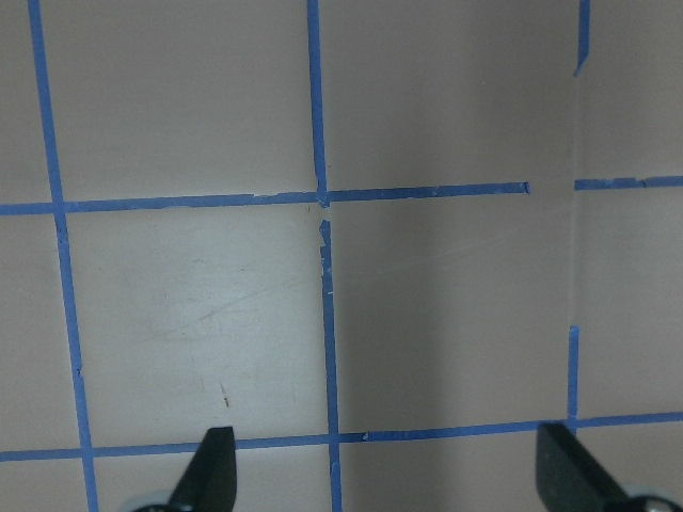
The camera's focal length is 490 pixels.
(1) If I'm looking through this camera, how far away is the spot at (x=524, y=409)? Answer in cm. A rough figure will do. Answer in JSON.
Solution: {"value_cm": 49}
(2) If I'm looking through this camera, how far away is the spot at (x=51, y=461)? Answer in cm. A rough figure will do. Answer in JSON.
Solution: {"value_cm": 48}
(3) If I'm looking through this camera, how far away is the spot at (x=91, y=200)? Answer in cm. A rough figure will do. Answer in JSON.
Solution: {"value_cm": 45}
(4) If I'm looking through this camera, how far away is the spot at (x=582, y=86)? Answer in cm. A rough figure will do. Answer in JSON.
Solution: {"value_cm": 45}
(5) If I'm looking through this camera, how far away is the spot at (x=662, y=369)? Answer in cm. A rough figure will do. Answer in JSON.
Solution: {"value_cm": 49}
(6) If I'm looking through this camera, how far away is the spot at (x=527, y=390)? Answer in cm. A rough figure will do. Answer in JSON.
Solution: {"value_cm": 49}
